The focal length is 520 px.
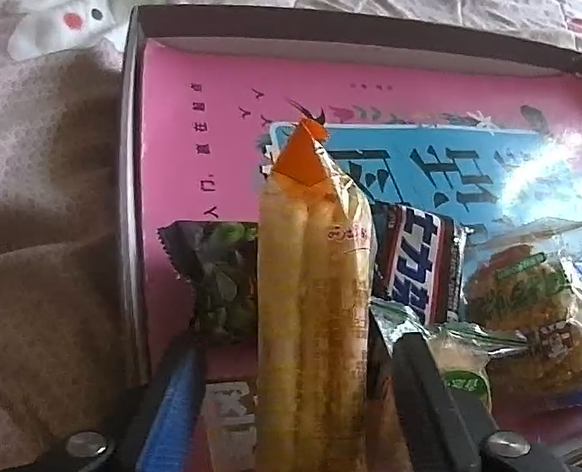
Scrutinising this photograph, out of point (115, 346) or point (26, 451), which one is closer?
point (26, 451)

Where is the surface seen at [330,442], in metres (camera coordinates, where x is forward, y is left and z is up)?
(0.105, -0.008, -0.044)

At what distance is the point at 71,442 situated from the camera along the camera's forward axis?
7.5 cm

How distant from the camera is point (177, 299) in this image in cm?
16.9

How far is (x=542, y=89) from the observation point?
300 millimetres

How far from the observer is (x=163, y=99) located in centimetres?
21.9

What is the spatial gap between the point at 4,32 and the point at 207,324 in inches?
7.46

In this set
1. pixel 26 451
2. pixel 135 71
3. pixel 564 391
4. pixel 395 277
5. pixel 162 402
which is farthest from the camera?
pixel 135 71

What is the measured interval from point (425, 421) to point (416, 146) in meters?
0.177

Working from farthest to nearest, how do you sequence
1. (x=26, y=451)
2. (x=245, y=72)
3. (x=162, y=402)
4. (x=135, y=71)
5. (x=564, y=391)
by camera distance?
(x=245, y=72) > (x=135, y=71) > (x=564, y=391) > (x=26, y=451) > (x=162, y=402)

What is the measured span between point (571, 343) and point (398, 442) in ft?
0.208

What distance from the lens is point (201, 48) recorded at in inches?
9.55

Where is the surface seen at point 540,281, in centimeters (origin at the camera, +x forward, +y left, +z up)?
(15.5, -8.1, -1.6)

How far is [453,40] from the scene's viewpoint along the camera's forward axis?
0.909ft

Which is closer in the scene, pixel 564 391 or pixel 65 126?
pixel 564 391

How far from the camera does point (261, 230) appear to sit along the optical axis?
0.390 feet

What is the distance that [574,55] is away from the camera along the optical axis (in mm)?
297

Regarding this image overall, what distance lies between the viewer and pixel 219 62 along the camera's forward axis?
0.244m

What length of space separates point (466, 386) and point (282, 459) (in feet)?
0.187

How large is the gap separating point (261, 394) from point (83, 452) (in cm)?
4.4

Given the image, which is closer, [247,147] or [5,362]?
[5,362]

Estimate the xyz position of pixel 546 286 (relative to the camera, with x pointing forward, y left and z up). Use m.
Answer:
(0.152, -0.082, -0.017)

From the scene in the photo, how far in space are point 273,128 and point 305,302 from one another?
13.2 cm
